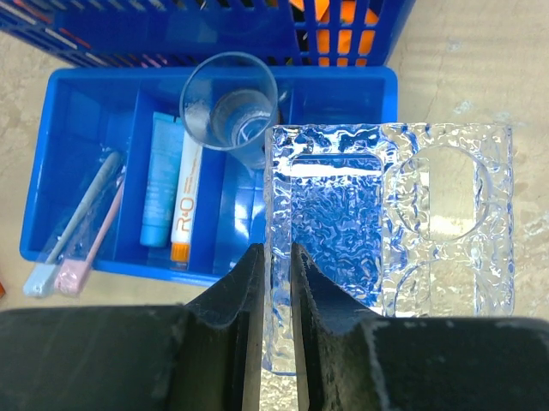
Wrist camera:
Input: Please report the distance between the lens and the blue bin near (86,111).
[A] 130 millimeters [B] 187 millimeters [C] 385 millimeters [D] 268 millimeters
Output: [C]
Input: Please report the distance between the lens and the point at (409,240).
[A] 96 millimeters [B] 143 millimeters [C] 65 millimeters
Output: [B]
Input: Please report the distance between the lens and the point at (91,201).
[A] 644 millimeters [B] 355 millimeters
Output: [B]
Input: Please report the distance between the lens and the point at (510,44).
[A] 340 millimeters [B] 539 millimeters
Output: [A]
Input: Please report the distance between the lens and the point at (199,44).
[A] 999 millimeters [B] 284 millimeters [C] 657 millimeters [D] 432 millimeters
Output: [B]
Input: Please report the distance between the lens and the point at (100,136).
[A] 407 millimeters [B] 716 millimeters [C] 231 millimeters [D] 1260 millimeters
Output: [A]
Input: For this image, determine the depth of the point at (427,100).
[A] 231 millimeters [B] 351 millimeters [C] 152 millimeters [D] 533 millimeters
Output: [B]
